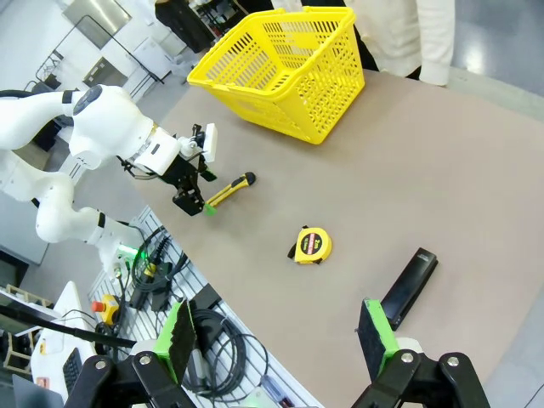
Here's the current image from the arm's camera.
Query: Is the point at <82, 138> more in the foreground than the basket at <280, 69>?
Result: yep
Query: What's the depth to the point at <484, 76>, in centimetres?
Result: 144.8 cm
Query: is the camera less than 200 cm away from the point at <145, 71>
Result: nope
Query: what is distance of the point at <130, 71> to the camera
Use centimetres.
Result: 382.0 cm
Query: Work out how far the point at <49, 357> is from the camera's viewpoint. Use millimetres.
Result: 978 mm
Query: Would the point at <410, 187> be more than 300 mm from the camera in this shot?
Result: yep
